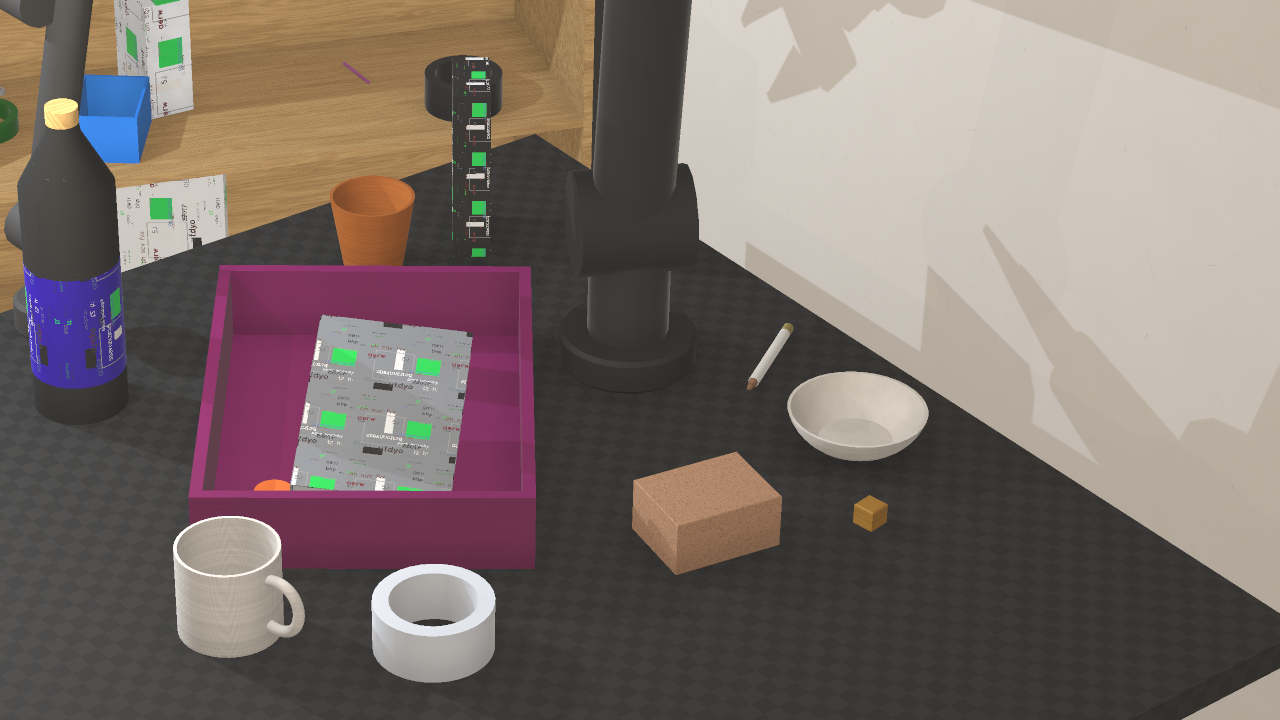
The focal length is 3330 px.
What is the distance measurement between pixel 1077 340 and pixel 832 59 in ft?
1.368

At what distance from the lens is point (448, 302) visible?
3231 mm

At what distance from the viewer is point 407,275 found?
126.49 inches

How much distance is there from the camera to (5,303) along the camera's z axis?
15.069ft

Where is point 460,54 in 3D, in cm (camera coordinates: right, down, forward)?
(-24.7, -42.0, 457.3)

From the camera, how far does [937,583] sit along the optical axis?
292.4 cm

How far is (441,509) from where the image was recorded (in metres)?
2.888

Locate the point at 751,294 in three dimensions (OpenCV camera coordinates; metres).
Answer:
(0.112, -0.066, 3.340)

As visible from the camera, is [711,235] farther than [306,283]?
Yes

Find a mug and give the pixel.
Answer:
(232,587)

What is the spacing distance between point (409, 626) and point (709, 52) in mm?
1097

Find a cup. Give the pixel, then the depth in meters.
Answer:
(372,220), 3.296 meters

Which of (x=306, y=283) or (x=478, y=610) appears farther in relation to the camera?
(x=306, y=283)

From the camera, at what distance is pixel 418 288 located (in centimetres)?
322.1

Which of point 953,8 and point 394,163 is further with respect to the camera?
point 394,163

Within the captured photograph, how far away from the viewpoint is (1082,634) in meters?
2.866

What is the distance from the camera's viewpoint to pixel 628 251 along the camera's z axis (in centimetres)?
310.6

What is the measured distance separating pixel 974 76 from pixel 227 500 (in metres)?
0.919

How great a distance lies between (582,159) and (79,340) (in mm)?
1489
